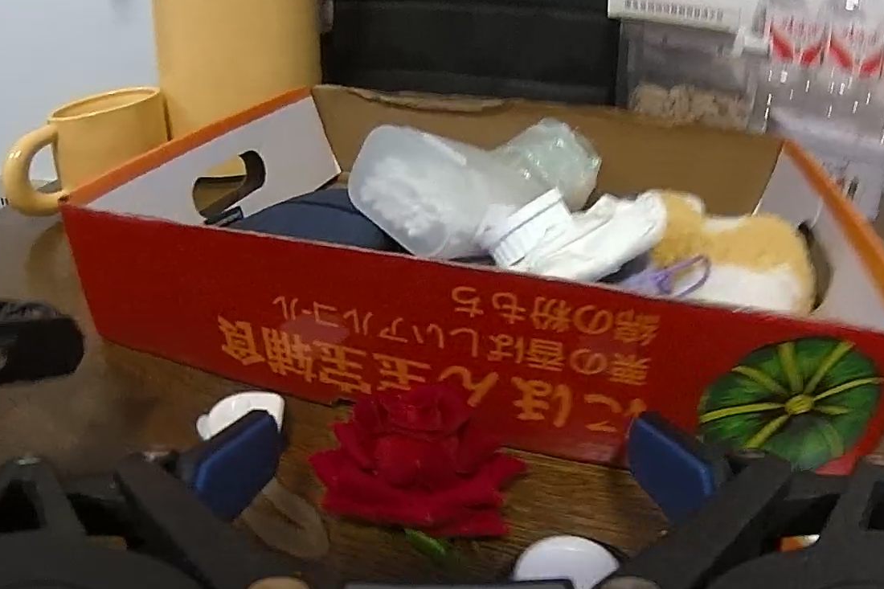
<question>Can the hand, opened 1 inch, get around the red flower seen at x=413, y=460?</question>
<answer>no</answer>
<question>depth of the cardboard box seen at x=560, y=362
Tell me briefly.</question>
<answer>It's roughly 7 inches from the lens.</answer>
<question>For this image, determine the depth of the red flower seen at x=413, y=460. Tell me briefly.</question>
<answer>It's about 6 inches away.</answer>
